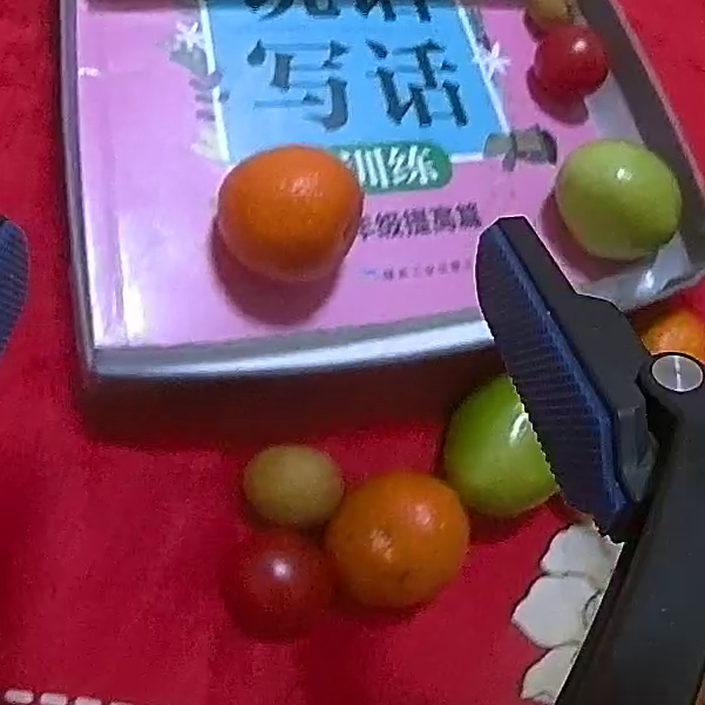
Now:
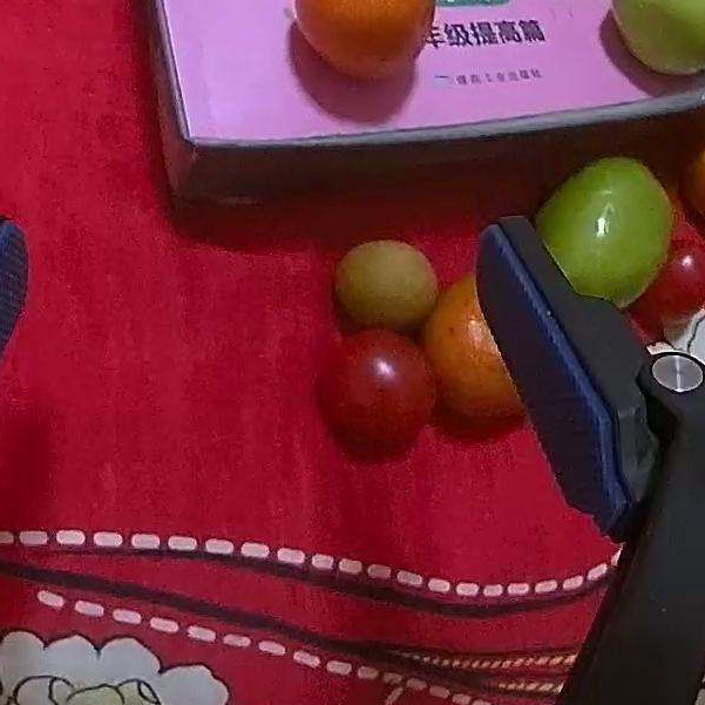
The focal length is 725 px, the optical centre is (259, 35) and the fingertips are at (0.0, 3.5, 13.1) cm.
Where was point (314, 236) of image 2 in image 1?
[223, 437]
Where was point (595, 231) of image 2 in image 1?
[506, 439]
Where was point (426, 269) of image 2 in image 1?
[333, 474]
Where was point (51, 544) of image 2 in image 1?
out of view
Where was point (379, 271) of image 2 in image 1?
[285, 476]
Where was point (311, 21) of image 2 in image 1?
[230, 227]
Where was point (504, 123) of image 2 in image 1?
[427, 324]
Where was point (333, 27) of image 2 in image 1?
[251, 240]
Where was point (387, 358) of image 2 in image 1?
[285, 559]
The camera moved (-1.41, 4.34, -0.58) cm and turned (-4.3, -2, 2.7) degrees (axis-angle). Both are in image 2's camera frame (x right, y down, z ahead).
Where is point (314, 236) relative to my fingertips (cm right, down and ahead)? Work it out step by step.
Match in image 1: (223, 437)
Lens distortion: too large to triangulate
Depth by eye: about 19.5 cm
Right of the camera: about 1.5 cm
Down from the camera: about 5.6 cm
From the fingertips = (right, down, depth) - fingertips = (1.5, 5.6, 19.5) - (0.0, 3.5, 13.1) = (1.5, 2.1, 6.4) cm
Between the fingers? no
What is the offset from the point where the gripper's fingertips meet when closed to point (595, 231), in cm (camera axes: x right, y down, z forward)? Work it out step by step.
Match in image 1: (506, 439)
Lens distortion: too large to triangulate
Depth by eye: about 18.4 cm
Right of the camera: about 9.5 cm
Down from the camera: about 5.6 cm
From the fingertips = (right, down, depth) - fingertips = (9.5, 5.6, 18.4) - (0.0, 3.5, 13.1) = (9.5, 2.1, 5.3) cm
Between the fingers? no
